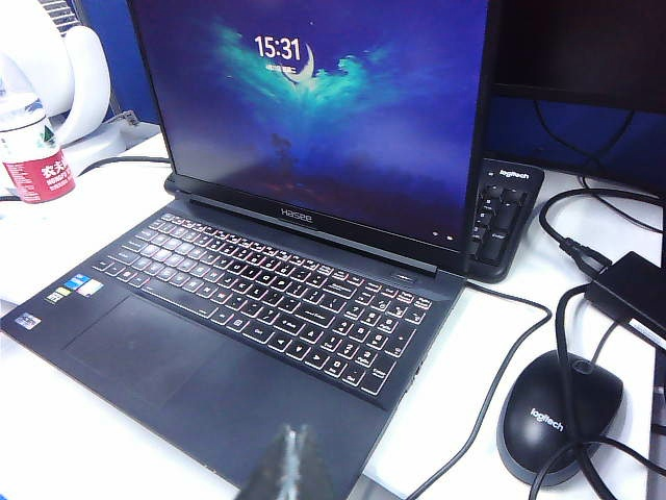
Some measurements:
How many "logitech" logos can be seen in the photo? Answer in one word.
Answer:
Two
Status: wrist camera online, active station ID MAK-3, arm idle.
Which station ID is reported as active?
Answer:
MAK-3
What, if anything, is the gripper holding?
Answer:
Nothing
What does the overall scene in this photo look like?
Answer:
An open dark laptop sits on a white desk, showing a blue and teal wallpaper with a crescent moon. Around it are computer accessories and black cables, with a bottle with a red label at the left. A dark blue surface is visible behind the desk.
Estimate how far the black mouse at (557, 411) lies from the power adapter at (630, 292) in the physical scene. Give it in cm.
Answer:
14.9 centimeters
